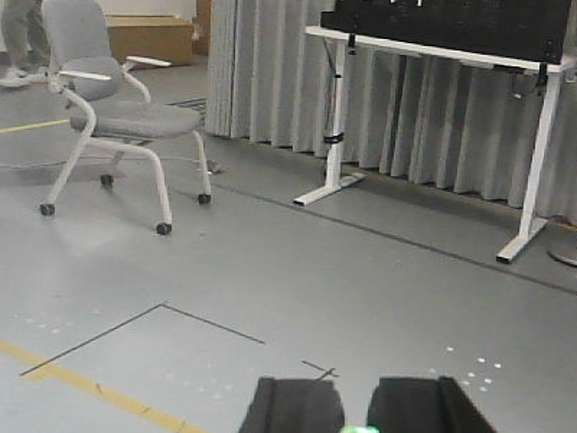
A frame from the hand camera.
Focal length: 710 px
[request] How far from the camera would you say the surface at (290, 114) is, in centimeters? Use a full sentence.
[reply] Seen from the camera, the surface at (290, 114) lies at a depth of 421.5 centimeters.
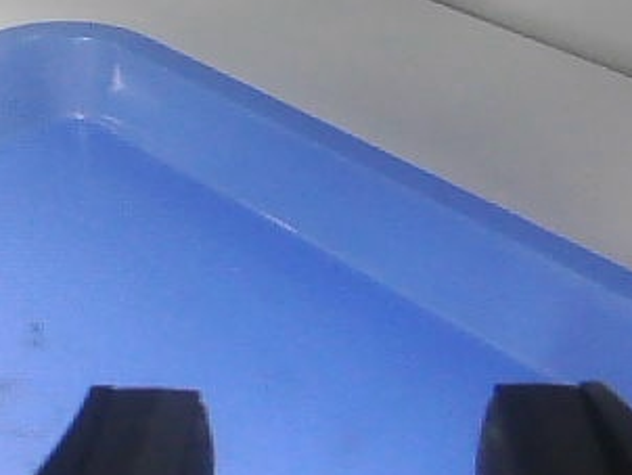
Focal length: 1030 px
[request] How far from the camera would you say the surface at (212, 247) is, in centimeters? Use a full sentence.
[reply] Seen from the camera, the surface at (212, 247) lies at a depth of 31.9 centimeters.
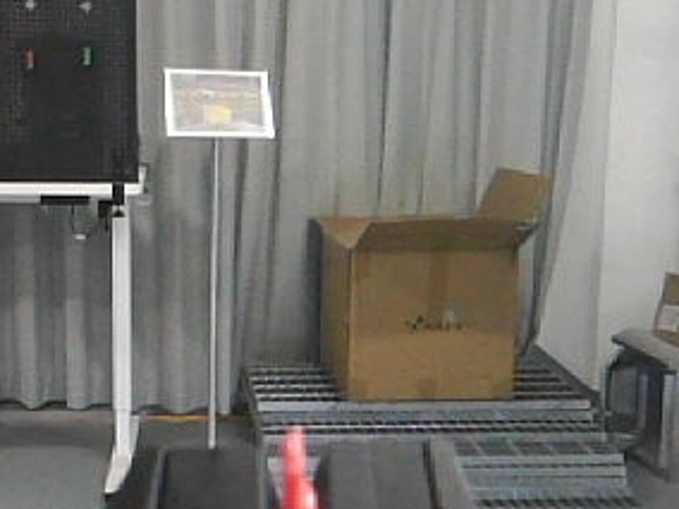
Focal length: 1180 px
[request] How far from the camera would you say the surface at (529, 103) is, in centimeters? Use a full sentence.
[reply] Seen from the camera, the surface at (529, 103) lies at a depth of 376.6 centimeters.
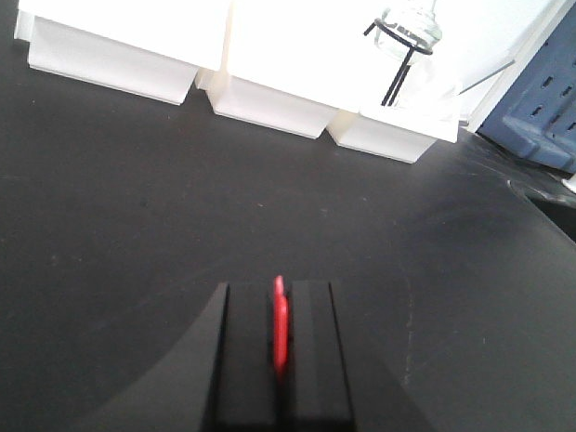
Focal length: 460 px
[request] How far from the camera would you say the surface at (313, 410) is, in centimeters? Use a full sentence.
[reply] Seen from the camera, the surface at (313, 410) lies at a depth of 7.9 centimeters.
